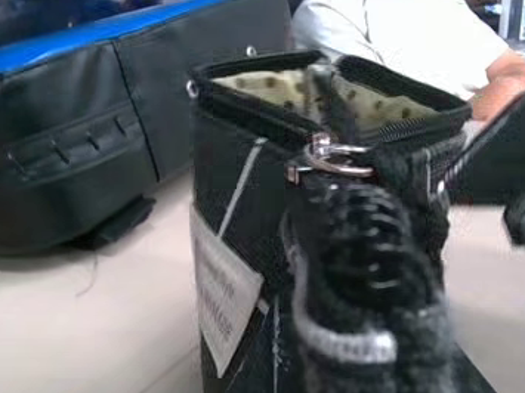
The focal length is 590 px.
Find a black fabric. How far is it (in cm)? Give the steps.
Position in the image: (9, 163)
Opposite edges: (54, 58), (100, 223)
Span in pixels = sqrt((100 - 54)^2 + (223 - 58)^2) = 171 px
True span ≈ 10.3 cm
Distance from the camera = focal length * true span / span in pixels = 590 * 10.3 / 171 = 35.5 cm
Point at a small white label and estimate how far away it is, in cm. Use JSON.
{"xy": [227, 282], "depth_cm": 13.3}
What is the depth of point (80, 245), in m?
0.405
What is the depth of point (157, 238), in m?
0.415
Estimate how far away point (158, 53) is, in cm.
40.8
